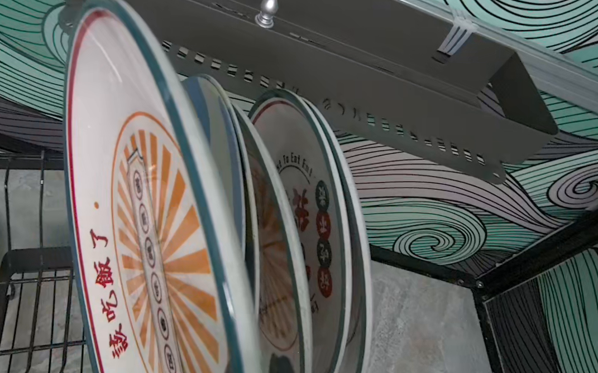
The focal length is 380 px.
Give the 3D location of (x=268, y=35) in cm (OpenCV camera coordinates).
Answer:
(-2.2, -9.7, 25.2)

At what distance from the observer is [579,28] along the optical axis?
1.357ft

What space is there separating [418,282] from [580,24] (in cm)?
45.1

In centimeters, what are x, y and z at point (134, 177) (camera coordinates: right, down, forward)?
(-7.4, -0.4, 16.0)

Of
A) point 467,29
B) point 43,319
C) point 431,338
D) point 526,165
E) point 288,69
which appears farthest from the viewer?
point 431,338

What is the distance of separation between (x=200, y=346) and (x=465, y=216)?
0.601 m

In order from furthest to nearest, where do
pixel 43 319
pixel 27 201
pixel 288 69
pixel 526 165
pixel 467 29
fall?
1. pixel 526 165
2. pixel 27 201
3. pixel 43 319
4. pixel 467 29
5. pixel 288 69

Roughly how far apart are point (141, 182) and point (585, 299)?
0.694 metres

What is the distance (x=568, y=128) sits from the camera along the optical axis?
515mm

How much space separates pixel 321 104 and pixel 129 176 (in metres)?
0.172

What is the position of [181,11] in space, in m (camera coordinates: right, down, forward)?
(-0.079, -0.110, 0.239)

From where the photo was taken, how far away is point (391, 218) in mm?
669

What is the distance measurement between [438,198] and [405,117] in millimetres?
356

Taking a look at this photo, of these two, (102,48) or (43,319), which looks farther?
(43,319)

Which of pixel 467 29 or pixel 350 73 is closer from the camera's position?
pixel 350 73

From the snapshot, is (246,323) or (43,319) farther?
(43,319)

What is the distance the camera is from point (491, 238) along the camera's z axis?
0.695m

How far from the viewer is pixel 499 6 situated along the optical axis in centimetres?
39.6

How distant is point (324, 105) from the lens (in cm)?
29.8

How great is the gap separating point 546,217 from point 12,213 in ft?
2.597

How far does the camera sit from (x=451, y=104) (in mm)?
291

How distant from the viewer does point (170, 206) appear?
0.140 m

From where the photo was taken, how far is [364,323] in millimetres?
193
